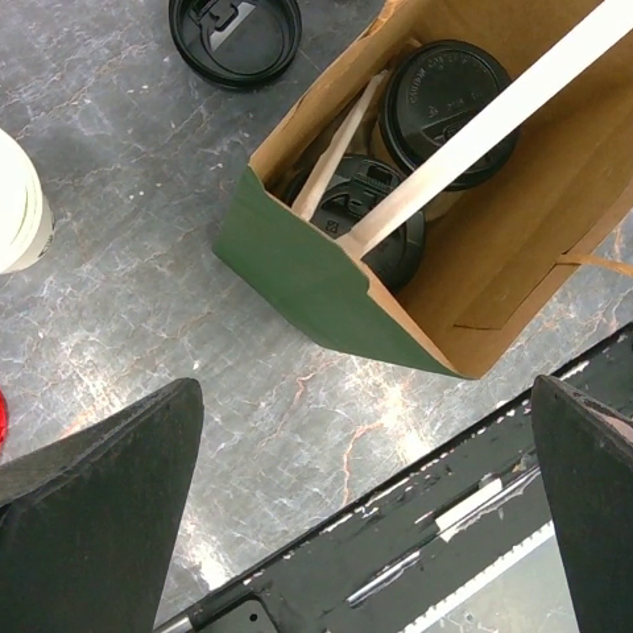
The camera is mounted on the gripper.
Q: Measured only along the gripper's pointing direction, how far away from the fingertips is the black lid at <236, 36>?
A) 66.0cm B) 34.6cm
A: B
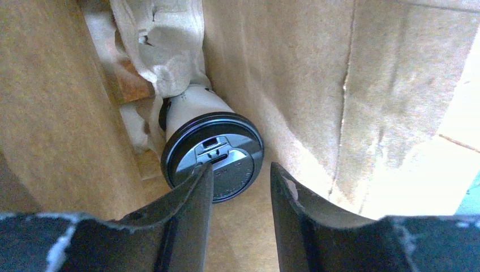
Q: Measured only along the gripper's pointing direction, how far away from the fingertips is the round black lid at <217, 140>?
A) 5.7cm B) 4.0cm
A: B
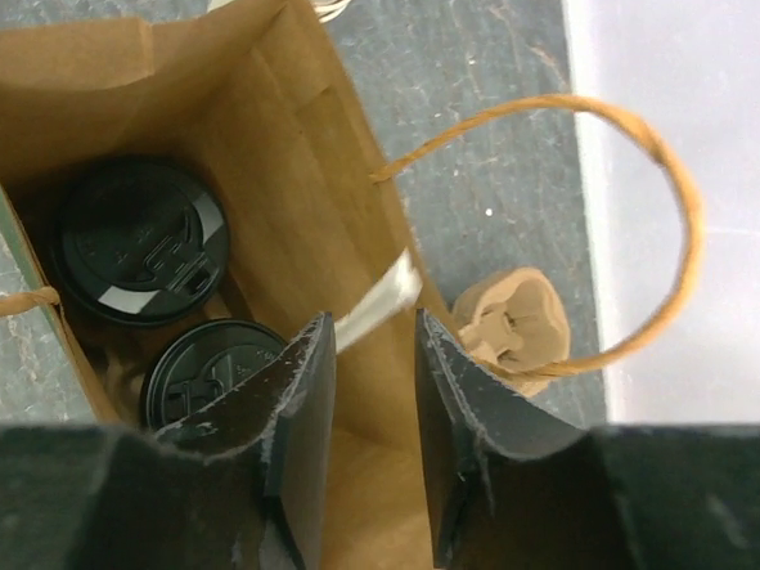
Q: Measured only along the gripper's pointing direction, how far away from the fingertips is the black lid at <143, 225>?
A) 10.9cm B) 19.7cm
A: A
